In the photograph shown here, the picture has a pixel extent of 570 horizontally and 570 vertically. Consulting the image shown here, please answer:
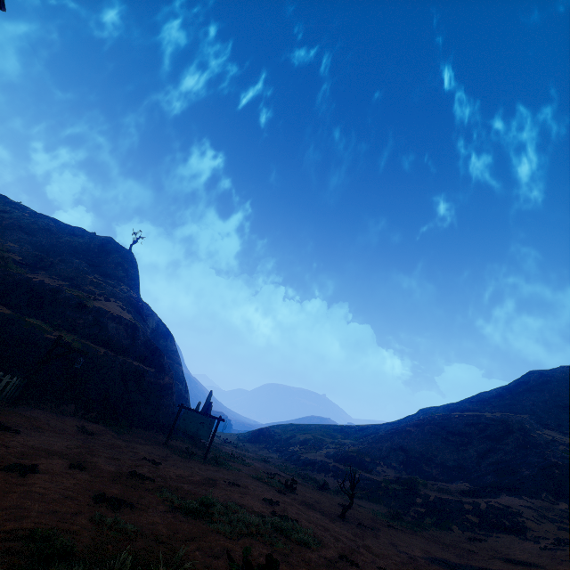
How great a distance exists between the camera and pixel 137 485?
7.27 metres

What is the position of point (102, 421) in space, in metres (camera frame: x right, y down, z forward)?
(-9.35, 7.02, 14.62)

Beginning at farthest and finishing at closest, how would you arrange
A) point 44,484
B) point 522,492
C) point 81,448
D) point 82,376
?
point 522,492 → point 82,376 → point 81,448 → point 44,484

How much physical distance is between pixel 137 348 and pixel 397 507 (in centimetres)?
2174

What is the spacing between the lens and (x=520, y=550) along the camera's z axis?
12180 millimetres

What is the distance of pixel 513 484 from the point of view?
19500 mm

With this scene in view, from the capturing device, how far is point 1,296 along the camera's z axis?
18859 millimetres

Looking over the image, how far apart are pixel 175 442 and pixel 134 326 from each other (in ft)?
33.8

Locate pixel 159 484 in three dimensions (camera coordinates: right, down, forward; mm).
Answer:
(-3530, 5640, 8039)

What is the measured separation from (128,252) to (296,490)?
4239 cm

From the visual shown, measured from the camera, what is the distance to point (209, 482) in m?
10.6

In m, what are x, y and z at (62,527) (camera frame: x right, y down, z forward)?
(-3.32, 3.63, 4.26)

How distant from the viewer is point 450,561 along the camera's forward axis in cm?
974

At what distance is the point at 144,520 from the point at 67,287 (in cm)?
2552

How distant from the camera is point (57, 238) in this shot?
37250 mm

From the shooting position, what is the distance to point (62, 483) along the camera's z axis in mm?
5781

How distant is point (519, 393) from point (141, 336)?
152 feet

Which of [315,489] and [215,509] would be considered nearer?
[215,509]

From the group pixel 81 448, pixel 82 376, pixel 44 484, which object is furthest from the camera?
pixel 82 376

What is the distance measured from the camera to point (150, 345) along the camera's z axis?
79.3 feet

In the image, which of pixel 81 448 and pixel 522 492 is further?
pixel 522 492

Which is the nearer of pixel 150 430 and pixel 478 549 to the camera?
pixel 478 549

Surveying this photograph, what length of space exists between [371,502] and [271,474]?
754 centimetres
